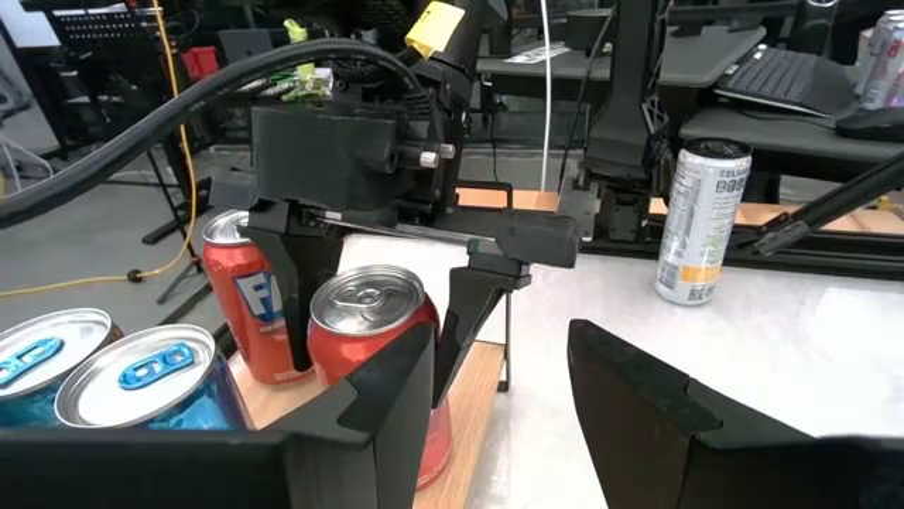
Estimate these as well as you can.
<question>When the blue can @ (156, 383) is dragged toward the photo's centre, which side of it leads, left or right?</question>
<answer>Right.</answer>
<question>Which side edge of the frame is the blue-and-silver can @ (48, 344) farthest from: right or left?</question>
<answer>Right.</answer>
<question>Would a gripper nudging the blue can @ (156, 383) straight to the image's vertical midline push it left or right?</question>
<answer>Right.</answer>
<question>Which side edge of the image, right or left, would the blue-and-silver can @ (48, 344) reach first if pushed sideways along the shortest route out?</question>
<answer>Left.</answer>
